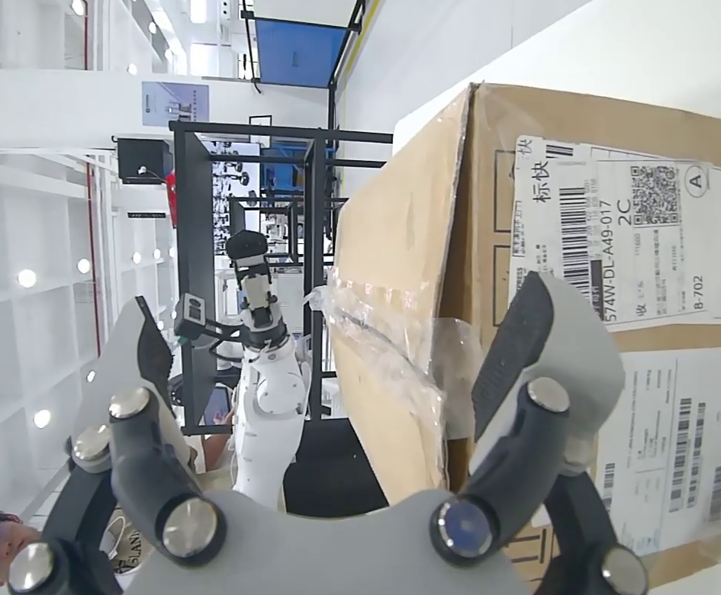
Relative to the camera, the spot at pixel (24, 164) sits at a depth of 3877 millimetres.
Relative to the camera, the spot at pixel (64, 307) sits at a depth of 4594 millimetres.
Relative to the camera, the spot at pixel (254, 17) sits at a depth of 2834 millimetres.
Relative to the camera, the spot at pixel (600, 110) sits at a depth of 168 millimetres.
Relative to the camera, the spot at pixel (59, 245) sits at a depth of 4467 millimetres.
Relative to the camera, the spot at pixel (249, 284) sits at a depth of 511 millimetres.
